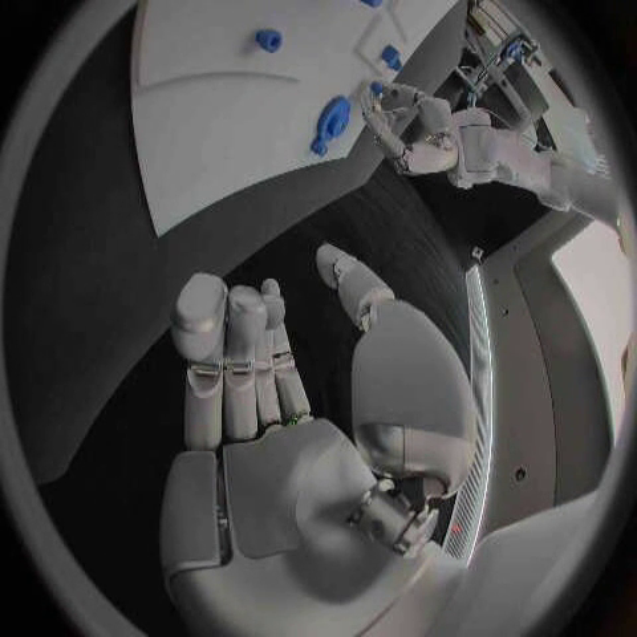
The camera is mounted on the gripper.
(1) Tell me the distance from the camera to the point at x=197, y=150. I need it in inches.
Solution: 4.1 inches
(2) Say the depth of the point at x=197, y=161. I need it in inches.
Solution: 4.4 inches
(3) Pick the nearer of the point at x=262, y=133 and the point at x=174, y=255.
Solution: the point at x=262, y=133
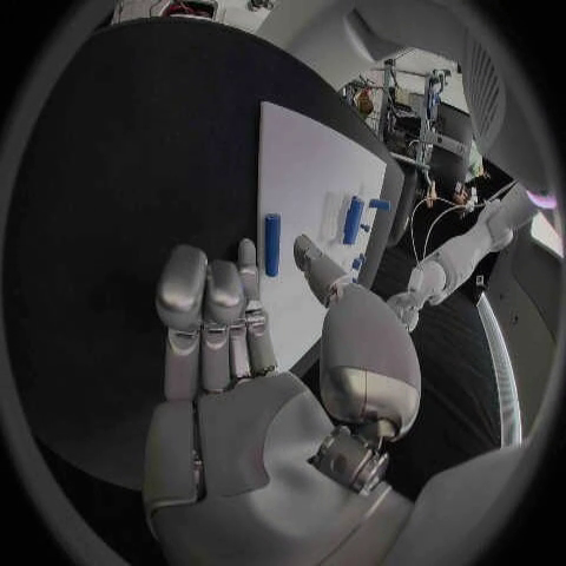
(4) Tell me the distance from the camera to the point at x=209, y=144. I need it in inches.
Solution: 3.7 inches
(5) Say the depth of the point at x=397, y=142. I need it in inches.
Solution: 34.5 inches
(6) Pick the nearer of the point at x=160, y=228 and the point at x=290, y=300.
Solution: the point at x=160, y=228
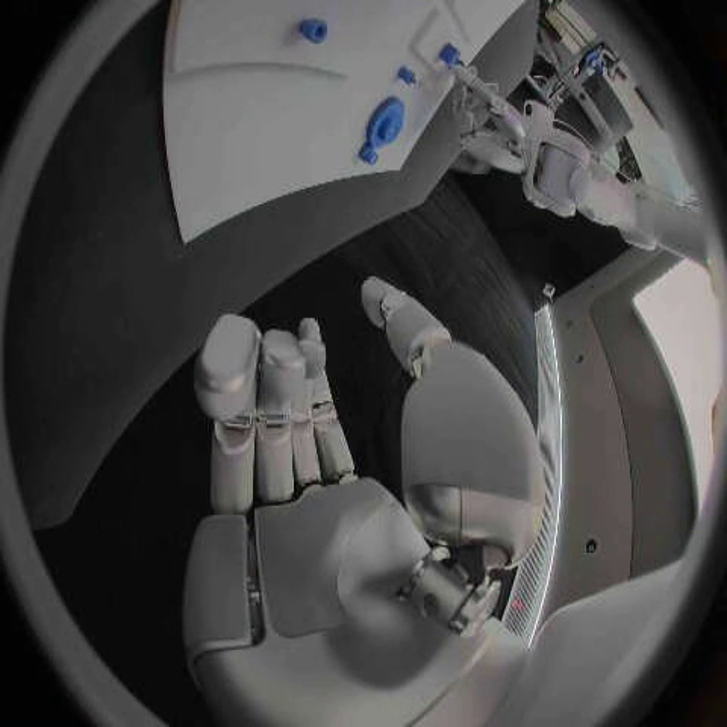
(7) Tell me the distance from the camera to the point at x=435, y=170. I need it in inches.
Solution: 20.5 inches
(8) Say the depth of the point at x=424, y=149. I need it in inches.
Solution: 13.9 inches
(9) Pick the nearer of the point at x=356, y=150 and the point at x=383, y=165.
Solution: the point at x=356, y=150
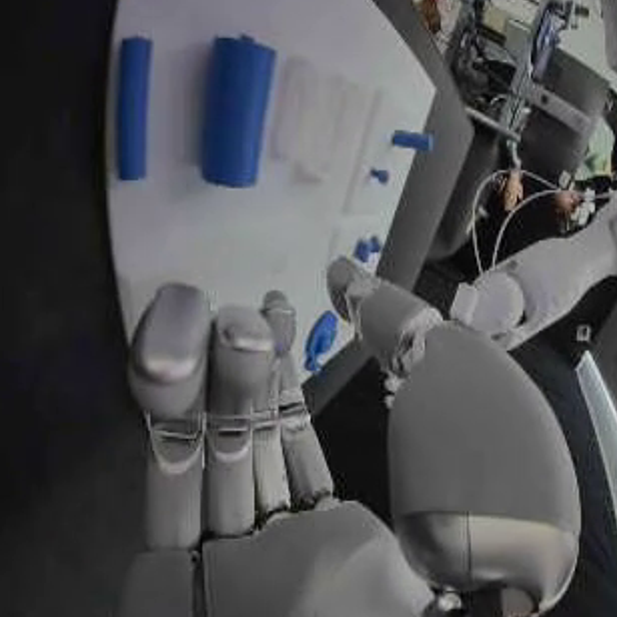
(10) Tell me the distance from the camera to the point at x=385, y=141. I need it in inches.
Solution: 10.8 inches
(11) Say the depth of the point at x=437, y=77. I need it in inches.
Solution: 12.0 inches
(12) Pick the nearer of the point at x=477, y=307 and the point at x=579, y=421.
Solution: the point at x=477, y=307
